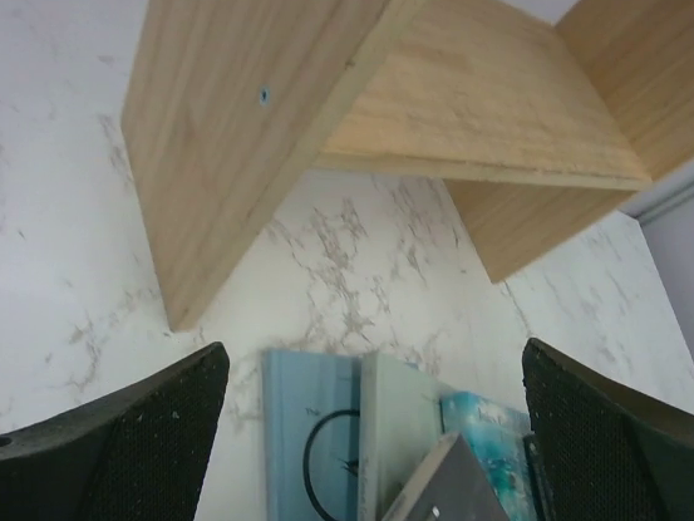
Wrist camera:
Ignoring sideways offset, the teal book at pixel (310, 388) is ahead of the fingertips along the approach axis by 10.4 cm.
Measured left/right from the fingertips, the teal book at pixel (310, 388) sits 5.1 cm left.
